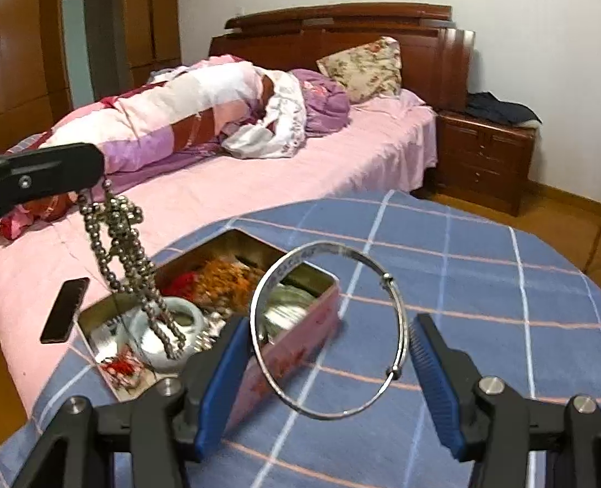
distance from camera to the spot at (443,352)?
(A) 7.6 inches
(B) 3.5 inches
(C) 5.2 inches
B
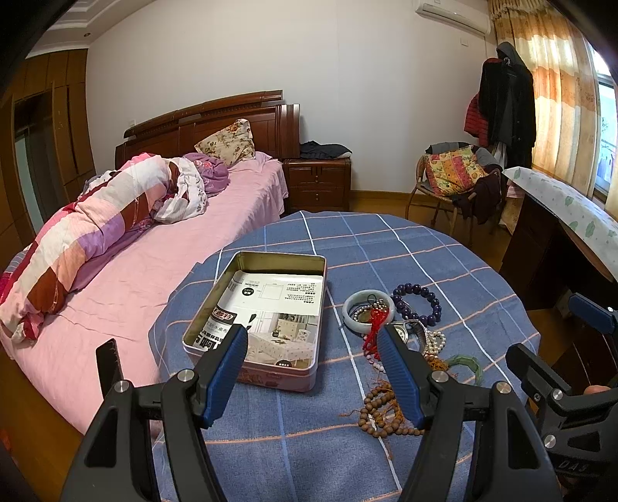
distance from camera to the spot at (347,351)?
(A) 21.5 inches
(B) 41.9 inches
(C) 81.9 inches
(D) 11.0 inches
D
